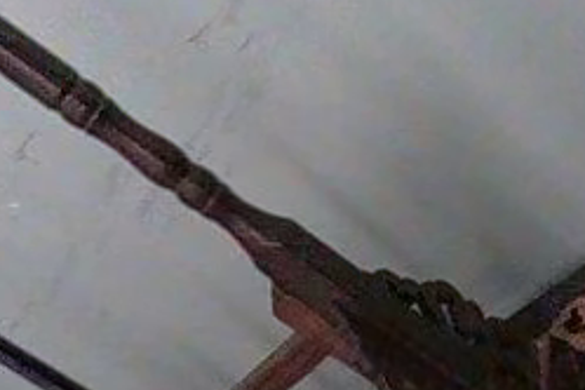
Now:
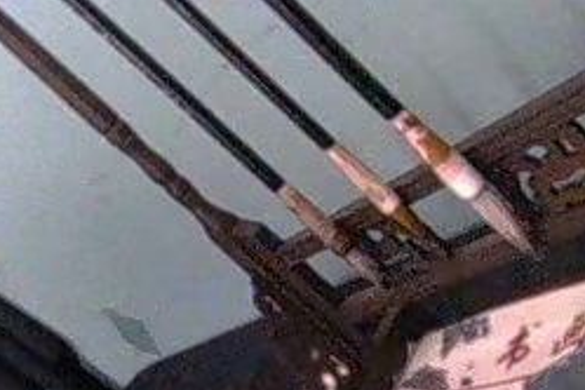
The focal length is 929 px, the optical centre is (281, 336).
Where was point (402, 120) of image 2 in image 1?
out of view
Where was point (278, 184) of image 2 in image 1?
out of view
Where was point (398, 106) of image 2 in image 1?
out of view
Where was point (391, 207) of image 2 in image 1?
out of view
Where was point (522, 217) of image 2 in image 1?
out of view
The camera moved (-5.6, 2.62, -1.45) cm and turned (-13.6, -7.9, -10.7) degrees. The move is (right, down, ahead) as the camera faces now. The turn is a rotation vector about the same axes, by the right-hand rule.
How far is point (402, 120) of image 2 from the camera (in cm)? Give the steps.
In image 1: out of view, so can't triangulate
Depth by eye: about 35.2 cm
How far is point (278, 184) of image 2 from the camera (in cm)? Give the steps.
In image 1: out of view, so can't triangulate
Depth by eye: about 41.7 cm
